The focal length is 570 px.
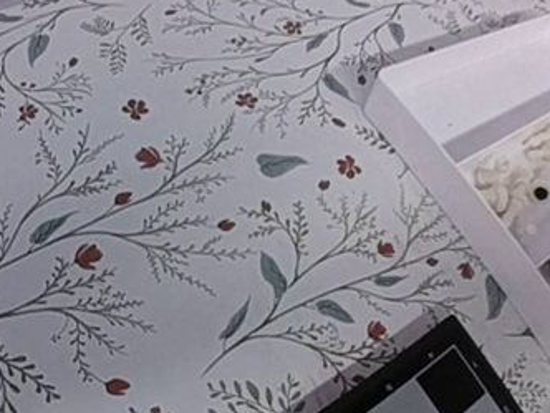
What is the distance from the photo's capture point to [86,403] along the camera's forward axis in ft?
0.836

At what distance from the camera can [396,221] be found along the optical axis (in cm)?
34.8

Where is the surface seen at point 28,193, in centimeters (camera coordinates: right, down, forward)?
(-14.2, -0.9, 30.7)

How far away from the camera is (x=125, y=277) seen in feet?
0.963

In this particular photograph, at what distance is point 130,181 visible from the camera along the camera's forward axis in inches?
12.80

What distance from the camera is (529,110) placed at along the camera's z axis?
1.413ft

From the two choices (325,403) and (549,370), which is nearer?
(325,403)

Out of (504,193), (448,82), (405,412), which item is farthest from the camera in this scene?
(448,82)

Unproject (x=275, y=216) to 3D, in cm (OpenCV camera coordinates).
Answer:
(0.0, 0.6, 33.2)

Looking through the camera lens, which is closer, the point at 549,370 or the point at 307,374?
the point at 307,374

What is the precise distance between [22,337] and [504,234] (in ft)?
0.906

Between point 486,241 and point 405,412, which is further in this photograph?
point 486,241

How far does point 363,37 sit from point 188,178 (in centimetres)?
19.8

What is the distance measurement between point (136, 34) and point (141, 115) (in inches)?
3.10

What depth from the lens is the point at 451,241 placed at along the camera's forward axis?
35.0cm

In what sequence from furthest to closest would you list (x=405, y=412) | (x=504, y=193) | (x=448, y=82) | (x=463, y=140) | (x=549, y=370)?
1. (x=448, y=82)
2. (x=463, y=140)
3. (x=504, y=193)
4. (x=549, y=370)
5. (x=405, y=412)

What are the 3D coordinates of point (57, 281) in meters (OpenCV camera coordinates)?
(-0.116, 0.039, 0.284)

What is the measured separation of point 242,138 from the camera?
0.357 m

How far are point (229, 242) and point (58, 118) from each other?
0.449ft

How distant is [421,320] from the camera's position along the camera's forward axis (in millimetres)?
316

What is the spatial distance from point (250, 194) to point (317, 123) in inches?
2.99

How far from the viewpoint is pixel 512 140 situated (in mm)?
406

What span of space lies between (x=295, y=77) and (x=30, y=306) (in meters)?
0.236
